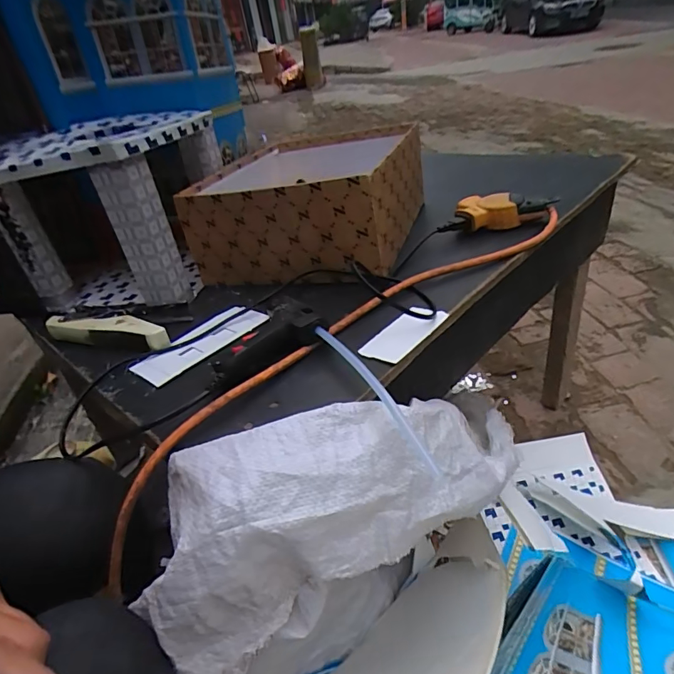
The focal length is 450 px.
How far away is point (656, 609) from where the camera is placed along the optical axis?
59.4 cm

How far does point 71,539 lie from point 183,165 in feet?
1.603

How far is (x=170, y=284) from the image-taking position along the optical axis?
0.518 meters

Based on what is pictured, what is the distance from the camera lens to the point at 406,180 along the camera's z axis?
581 mm

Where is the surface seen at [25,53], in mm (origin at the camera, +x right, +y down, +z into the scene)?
(-366, -334, 534)

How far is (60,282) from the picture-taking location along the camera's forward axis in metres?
0.552

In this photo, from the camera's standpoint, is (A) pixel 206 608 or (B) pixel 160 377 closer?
(A) pixel 206 608

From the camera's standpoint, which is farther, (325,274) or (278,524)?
(325,274)

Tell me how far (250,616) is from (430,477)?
0.510 ft

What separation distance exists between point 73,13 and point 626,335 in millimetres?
1223

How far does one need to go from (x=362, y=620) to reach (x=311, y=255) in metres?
0.442

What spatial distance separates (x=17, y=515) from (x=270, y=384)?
0.199m

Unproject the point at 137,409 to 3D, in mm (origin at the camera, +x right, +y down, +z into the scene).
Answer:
(-169, 61, 385)

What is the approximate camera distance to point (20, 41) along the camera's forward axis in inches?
20.65

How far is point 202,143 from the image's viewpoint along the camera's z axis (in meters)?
0.585

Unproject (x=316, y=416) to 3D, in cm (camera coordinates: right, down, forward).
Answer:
(-1.5, 5.8, 33.1)

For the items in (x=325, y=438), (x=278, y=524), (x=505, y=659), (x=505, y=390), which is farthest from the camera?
(x=505, y=390)

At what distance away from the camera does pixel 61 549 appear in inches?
13.12

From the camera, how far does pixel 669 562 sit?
65.3 centimetres

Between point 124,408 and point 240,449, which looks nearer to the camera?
point 240,449

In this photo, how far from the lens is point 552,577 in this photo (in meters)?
0.516

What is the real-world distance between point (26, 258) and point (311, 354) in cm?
37.2

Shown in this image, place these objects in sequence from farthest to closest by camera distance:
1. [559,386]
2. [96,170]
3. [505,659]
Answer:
[559,386] > [505,659] > [96,170]
